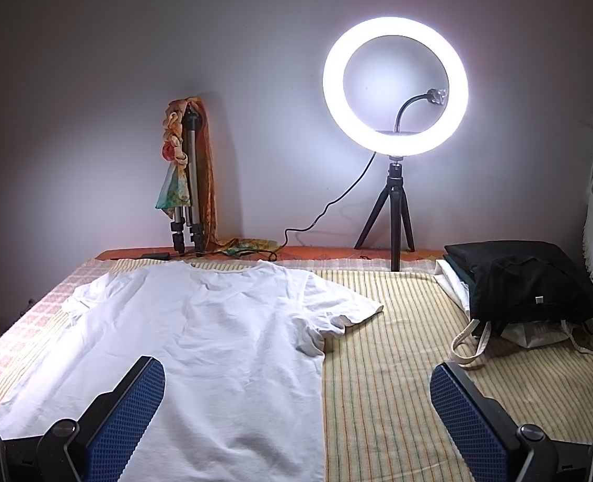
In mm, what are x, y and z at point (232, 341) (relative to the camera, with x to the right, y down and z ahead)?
(-82, 128, 391)

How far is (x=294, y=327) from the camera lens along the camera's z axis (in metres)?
0.405

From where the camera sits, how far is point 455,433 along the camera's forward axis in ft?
0.251

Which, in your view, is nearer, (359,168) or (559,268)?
(559,268)

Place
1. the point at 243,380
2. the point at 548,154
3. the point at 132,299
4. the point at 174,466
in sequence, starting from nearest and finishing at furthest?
the point at 174,466
the point at 243,380
the point at 132,299
the point at 548,154

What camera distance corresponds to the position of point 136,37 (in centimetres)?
55.4

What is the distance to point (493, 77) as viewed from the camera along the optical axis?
53.0 cm

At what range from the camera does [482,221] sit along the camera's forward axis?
0.654 m

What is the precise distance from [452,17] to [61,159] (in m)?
0.994

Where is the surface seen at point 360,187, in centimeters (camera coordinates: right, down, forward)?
(13.1, -11.1, 64.5)

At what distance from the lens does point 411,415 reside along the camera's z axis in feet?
0.893

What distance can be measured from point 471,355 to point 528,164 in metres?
0.519

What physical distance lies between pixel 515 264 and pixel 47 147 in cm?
109.5

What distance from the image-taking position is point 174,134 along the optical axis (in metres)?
0.562

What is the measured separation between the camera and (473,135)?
58.8 cm

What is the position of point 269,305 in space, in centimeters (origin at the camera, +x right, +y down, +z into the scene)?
(-4.0, 9.5, 46.9)

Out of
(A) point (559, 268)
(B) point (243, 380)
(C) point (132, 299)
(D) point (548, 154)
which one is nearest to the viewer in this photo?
(B) point (243, 380)

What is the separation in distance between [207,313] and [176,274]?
0.163 meters

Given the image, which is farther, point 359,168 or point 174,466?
point 359,168

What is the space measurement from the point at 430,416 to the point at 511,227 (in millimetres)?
583

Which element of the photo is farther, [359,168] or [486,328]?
[359,168]

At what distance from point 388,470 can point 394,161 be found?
511 millimetres

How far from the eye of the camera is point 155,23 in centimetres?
54.2
